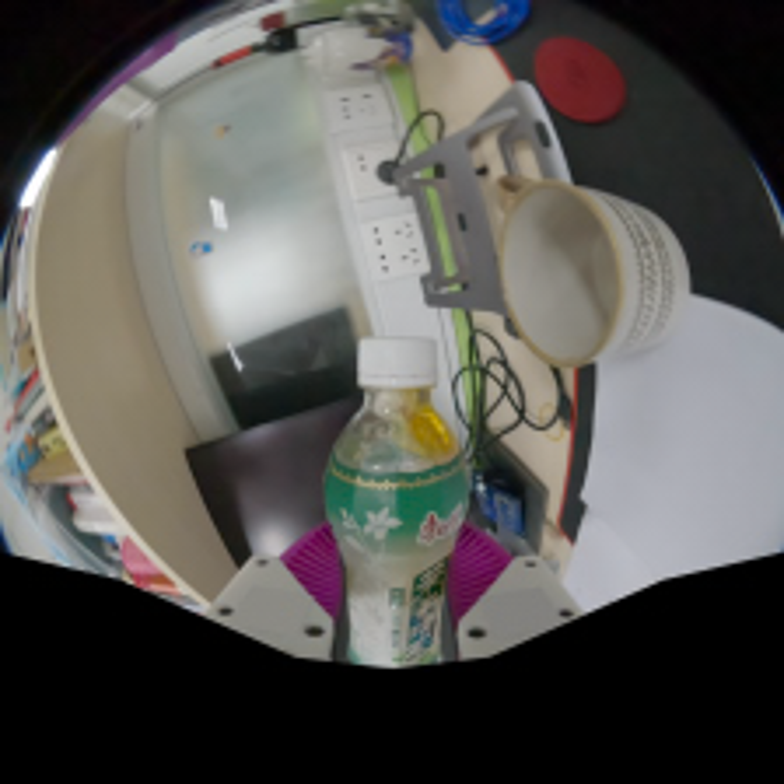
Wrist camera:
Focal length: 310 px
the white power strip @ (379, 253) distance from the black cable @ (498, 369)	8.6 in
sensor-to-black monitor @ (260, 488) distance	15.2 in
